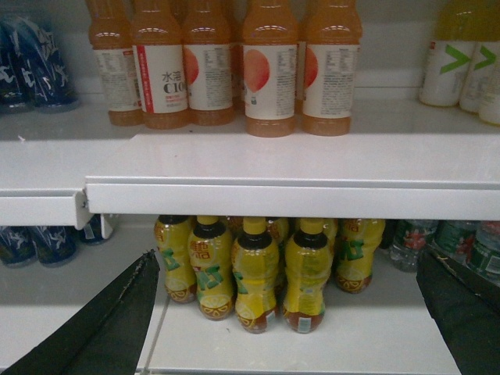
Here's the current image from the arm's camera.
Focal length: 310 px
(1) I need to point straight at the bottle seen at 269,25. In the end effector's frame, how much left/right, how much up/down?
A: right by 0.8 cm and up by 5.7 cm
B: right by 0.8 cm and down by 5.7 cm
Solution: A
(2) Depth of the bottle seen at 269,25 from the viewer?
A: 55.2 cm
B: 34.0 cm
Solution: B
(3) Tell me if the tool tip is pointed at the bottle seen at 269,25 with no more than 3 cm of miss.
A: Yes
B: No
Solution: B
